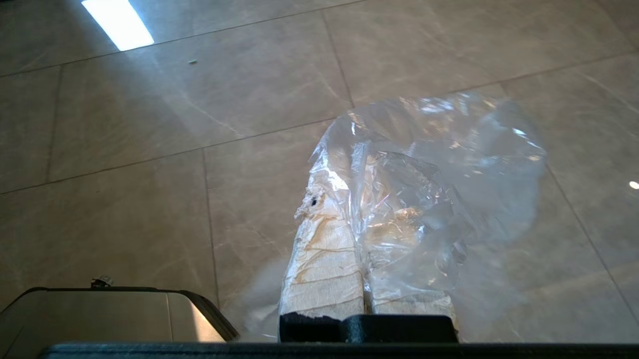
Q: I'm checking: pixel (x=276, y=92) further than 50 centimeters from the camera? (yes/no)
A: Yes
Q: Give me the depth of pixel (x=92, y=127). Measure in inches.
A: Approximately 34.8 inches
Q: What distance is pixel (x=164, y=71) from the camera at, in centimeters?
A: Approximately 95.4 centimeters
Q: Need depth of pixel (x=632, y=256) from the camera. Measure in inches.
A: Approximately 26.6 inches
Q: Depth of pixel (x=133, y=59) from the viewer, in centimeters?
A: Approximately 97.8 centimeters
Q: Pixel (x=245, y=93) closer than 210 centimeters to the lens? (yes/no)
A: Yes
